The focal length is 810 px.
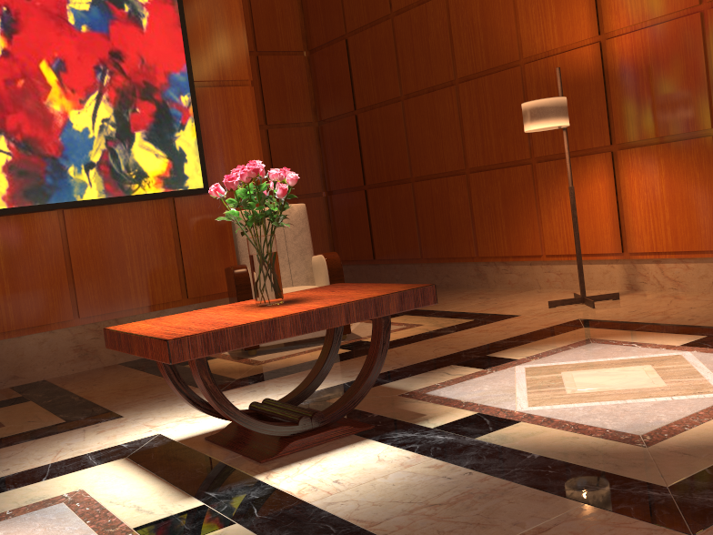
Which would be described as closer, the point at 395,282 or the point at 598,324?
the point at 598,324

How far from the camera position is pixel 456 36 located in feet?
23.2

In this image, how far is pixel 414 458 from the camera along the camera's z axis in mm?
2814

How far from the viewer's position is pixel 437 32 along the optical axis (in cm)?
728

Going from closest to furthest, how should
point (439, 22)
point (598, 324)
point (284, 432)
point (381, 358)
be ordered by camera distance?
1. point (284, 432)
2. point (381, 358)
3. point (598, 324)
4. point (439, 22)

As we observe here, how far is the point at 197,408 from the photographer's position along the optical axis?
3.27 m

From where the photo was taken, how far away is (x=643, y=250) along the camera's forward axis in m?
5.84

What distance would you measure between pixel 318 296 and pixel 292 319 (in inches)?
19.8

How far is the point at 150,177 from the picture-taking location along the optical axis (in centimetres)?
574

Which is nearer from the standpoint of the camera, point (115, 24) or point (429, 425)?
point (429, 425)

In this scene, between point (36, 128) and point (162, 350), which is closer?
point (162, 350)

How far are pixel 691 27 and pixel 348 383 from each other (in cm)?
331

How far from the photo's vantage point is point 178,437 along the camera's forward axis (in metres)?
3.49

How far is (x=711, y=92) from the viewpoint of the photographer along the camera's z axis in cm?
525

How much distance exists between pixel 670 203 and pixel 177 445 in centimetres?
386

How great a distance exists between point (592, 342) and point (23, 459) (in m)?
2.88

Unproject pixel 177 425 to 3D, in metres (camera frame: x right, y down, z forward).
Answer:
(-0.82, 0.73, 3.71)

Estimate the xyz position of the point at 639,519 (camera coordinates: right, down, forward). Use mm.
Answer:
(732, 650, 2101)

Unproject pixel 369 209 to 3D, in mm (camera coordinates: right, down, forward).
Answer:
(140, -617, 8610)

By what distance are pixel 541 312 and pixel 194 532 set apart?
12.0 ft

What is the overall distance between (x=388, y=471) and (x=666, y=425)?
99cm

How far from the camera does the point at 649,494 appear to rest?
225 cm

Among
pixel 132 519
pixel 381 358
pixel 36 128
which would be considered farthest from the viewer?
pixel 36 128
